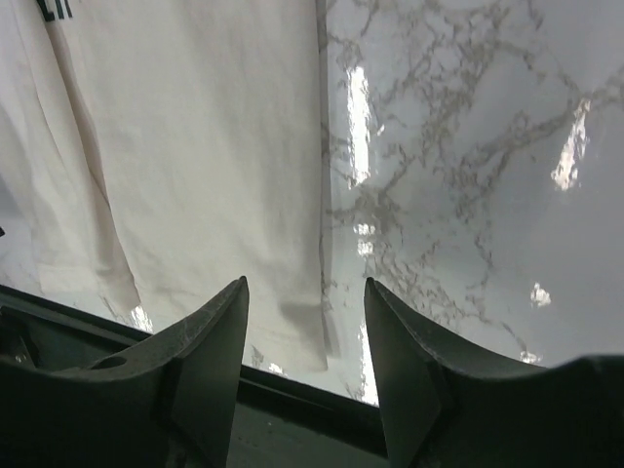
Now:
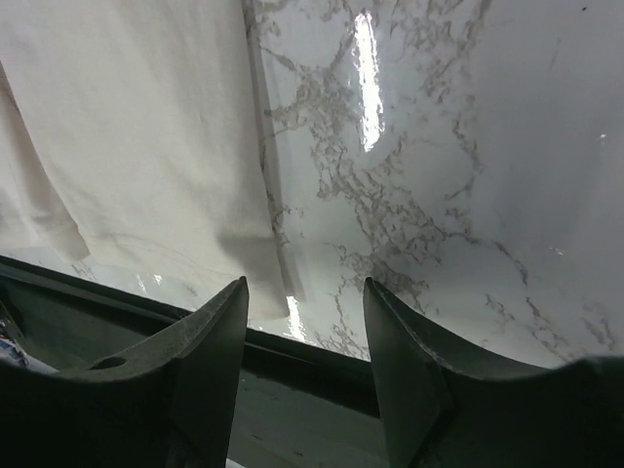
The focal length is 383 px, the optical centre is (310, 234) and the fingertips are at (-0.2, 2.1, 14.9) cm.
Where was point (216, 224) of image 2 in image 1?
[279, 295]
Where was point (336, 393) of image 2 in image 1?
[357, 438]
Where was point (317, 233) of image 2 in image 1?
[358, 304]
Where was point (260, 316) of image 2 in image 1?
[303, 369]
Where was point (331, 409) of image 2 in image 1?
[351, 453]
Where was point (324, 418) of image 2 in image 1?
[343, 461]
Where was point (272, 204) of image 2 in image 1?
[322, 278]
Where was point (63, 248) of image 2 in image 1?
[118, 298]
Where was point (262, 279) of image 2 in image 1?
[308, 338]
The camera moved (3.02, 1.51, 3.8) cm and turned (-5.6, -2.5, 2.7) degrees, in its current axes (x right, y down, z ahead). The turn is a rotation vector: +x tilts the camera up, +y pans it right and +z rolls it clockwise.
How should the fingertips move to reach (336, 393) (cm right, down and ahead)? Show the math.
Same point in image 1: (357, 438)
Lens distortion: small
With the camera's turn undone = (357, 438) rotated by (5.6, 2.5, -2.7) degrees = (380, 391)
Parallax in x = 380 - 336 = 44 px
Pixels from centre = 380 - 310 = 70 px
Depth = (focal length * move right - pixels from centre * move ahead) / parallax = (383 * 3.02 - 70 * 3.8) / 44 = (1156.66 - 266) / 44 = 890.66 / 44 = 20.2 cm
Right of the camera = (x - centre x) * depth / focal length = (336 - 310) * 20.2 / 383 = 1.4 cm
Down from the camera = (y - centre y) * depth / focal length = (393 - 234) * 20.2 / 383 = 8.4 cm
Offset = (right, down, depth) - fingertips = (1.4, 8.4, 20.2) - (-0.2, 2.1, 14.9) = (1.6, 6.3, 5.3) cm
Between the fingers? no
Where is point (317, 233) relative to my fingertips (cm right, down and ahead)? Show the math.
Same point in image 1: (358, 304)
Lens distortion: small
With the camera's turn undone = (358, 304) rotated by (5.6, 2.5, -2.7) degrees = (377, 264)
Parallax in x = 377 - 317 = 60 px
Pixels from centre = 377 - 310 = 67 px
Depth = (focal length * move right - pixels from centre * move ahead) / parallax = (383 * 3.02 - 67 * 3.8) / 60 = (1156.66 - 254.6) / 60 = 902.06 / 60 = 15.0 cm
Right of the camera = (x - centre x) * depth / focal length = (317 - 310) * 15.0 / 383 = 0.3 cm
Down from the camera = (y - centre y) * depth / focal length = (233 - 234) * 15.0 / 383 = 0.0 cm
Offset = (right, down, depth) - fingertips = (0.3, 0.0, 15.0) - (-0.2, 2.1, 14.9) = (0.5, -2.1, 0.1) cm
Between the fingers? no
